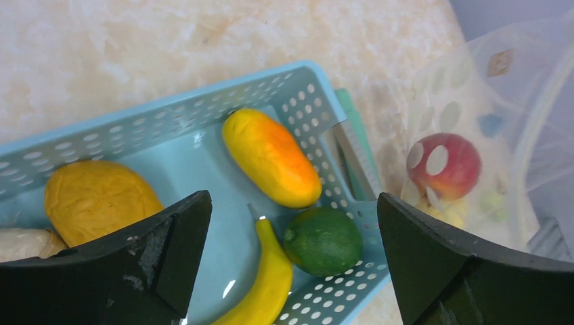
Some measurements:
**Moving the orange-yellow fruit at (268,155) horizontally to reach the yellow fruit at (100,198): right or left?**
left

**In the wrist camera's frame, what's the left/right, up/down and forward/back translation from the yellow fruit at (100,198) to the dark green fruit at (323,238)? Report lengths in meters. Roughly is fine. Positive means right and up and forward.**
0.15, -0.04, 0.06

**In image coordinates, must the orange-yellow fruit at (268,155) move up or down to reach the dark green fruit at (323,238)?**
down

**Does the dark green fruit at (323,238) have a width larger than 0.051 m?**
Yes

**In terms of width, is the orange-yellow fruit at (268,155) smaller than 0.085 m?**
Yes

